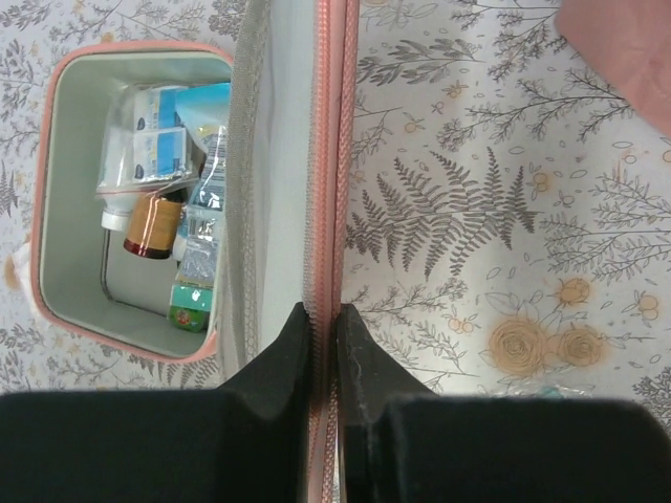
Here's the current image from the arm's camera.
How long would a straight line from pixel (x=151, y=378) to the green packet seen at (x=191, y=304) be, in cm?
roughly 13.8cm
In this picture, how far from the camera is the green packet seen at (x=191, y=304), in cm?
roughly 40.9cm
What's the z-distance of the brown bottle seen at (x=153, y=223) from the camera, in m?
roughly 0.420m
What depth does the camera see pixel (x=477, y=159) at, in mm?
roughly 346mm
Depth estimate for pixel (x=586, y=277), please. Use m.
roughly 0.317m
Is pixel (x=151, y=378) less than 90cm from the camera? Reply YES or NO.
YES
